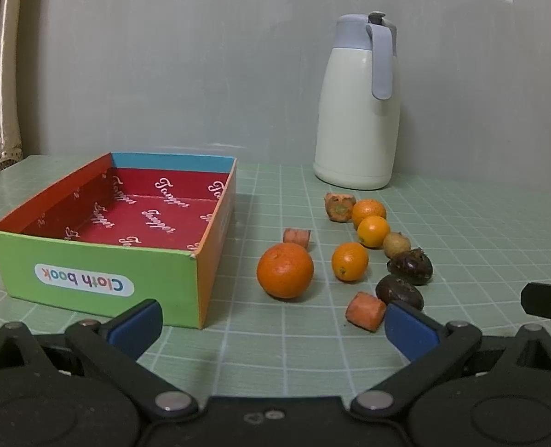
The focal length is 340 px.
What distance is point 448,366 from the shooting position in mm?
70

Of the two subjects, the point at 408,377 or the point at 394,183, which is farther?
the point at 394,183

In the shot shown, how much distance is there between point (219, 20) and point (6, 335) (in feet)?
2.042

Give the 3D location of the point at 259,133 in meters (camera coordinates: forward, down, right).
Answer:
(0.626, -0.169, -0.030)

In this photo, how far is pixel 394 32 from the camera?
43.2 cm

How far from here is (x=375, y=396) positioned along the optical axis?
0.199 ft

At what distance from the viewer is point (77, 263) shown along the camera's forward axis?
0.614 feet

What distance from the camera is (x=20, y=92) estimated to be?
583mm

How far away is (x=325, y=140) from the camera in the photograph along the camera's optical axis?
1.631 ft

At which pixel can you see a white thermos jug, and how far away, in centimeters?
[358, 103], 44.8 centimeters

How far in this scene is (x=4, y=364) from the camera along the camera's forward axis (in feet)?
0.216

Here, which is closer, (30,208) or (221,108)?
(30,208)

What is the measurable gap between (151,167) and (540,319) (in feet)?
1.468

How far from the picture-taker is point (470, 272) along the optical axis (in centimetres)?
29.7

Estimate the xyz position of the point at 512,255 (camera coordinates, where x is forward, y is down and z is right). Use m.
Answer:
(0.331, 0.038, 0.279)

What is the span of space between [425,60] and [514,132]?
26.5 centimetres

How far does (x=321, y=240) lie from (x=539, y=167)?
65.9 centimetres

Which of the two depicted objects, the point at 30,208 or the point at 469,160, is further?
the point at 469,160
